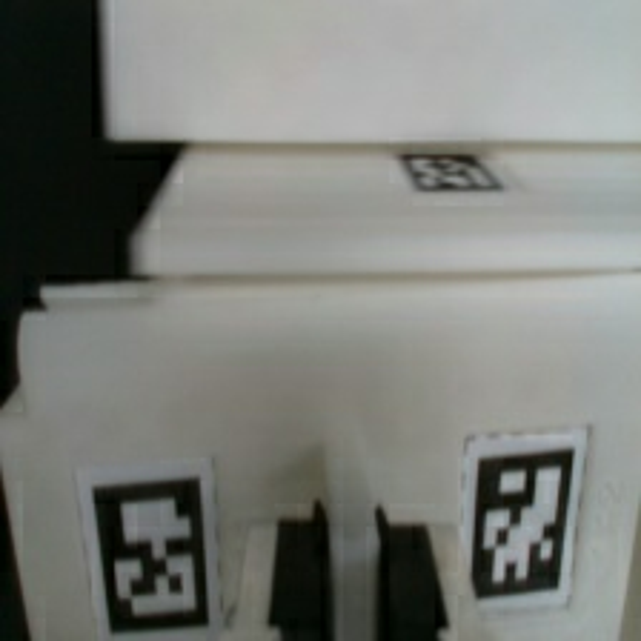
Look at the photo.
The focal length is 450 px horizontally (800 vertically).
depth to pixel (52, 227): 0.134 meters
depth to pixel (4, 347): 0.140 meters
line length pixel (4, 347) to pixel (101, 224): 0.039 meters
pixel (44, 38) depth: 0.123 meters
spatial distance pixel (52, 227) to pixel (44, 38): 0.030 meters
straight-line distance pixel (87, 196) to pixel (35, 198): 0.015 meters
pixel (87, 196) range from camera: 0.133 meters
